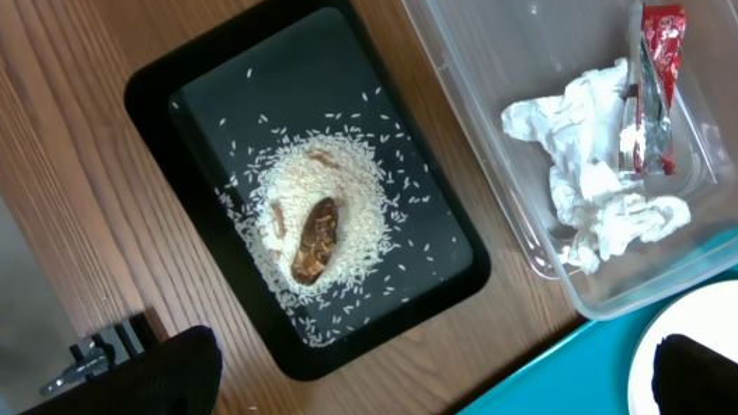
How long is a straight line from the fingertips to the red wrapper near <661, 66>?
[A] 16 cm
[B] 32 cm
[B] 32 cm
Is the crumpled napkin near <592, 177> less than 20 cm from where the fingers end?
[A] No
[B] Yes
[A] No
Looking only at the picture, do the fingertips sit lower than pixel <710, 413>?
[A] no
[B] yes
[A] no
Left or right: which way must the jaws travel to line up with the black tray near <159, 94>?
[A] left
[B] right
[A] left
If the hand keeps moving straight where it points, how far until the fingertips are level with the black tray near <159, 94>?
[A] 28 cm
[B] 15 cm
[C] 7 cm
[A] 28 cm
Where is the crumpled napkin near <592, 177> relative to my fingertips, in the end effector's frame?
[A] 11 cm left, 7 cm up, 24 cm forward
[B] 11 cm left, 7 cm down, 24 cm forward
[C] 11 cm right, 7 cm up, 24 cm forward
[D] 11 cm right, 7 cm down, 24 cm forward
[D] 11 cm right, 7 cm down, 24 cm forward
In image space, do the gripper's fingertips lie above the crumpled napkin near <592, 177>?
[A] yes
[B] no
[B] no
